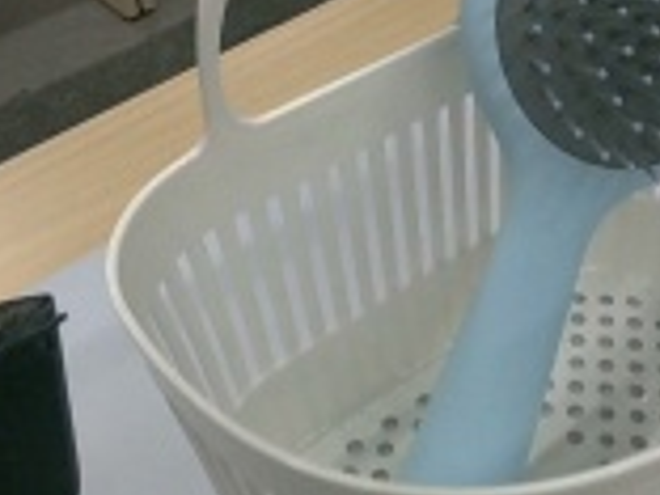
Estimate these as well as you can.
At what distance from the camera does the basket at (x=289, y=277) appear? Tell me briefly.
22.7 cm or so.

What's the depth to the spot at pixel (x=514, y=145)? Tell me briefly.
The camera is 19.2 cm from the spot at pixel (x=514, y=145).

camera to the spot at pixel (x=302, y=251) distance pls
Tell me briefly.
It's 22.5 cm away.

